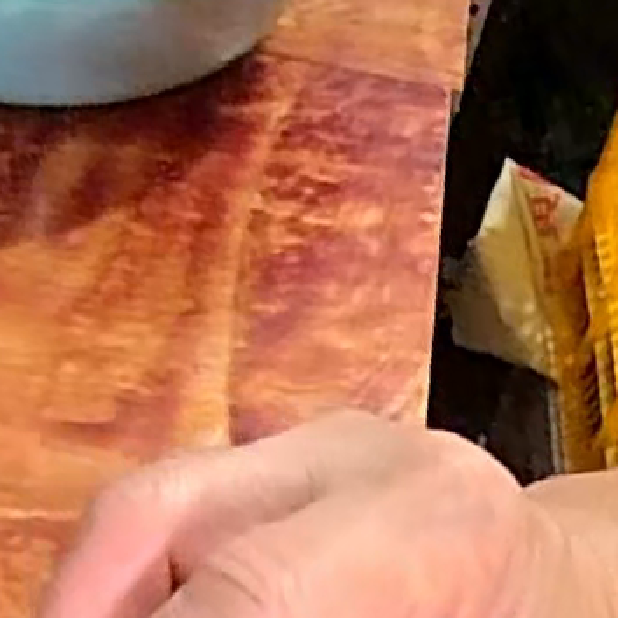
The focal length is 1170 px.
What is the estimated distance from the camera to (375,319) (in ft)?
1.441

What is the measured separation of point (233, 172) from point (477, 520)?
12.15 inches

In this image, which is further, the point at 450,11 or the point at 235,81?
the point at 450,11

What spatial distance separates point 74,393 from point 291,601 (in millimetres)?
231

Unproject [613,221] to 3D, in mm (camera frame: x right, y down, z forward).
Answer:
(225, -66, 886)

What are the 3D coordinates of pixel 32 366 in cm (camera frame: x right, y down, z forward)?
(-9.6, 2.0, 40.7)

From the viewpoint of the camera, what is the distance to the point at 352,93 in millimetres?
540

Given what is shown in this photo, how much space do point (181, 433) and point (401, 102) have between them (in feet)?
0.707

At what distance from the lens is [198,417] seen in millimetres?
400

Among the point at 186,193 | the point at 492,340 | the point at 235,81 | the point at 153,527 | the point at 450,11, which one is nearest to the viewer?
the point at 153,527

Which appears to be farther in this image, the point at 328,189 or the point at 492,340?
the point at 492,340

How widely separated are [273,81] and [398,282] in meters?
0.135

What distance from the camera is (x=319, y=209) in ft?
1.574

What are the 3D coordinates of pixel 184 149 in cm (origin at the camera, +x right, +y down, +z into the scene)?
(-5.3, -6.8, 49.3)

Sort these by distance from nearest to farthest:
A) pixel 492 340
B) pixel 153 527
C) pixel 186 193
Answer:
pixel 153 527 < pixel 186 193 < pixel 492 340

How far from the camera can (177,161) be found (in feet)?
1.604

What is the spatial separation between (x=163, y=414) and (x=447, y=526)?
0.214 meters

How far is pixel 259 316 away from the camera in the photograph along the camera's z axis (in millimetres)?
436

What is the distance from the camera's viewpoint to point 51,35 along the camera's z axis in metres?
0.436

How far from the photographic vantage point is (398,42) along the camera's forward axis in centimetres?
57.4

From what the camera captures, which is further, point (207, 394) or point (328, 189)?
point (328, 189)

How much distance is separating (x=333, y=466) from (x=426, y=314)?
0.777 feet

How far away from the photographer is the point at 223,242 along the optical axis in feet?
1.510
